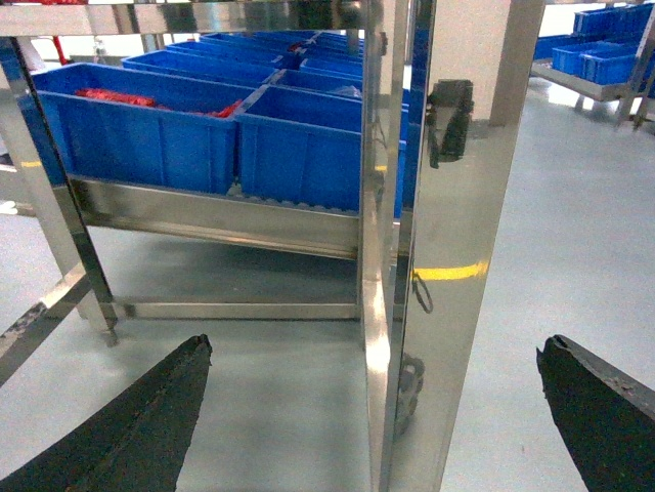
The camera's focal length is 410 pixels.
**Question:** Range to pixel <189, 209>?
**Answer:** About 84.6 centimetres from the camera.

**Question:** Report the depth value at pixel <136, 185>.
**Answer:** Somewhere near 82.8 centimetres.

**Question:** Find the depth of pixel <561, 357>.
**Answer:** I'd estimate 8.9 centimetres.

